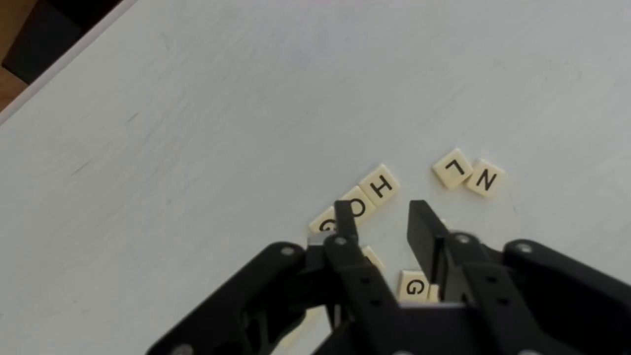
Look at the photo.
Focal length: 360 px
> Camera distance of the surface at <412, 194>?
8.5 inches
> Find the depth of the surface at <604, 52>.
8.3 inches
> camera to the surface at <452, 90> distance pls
8.0 inches
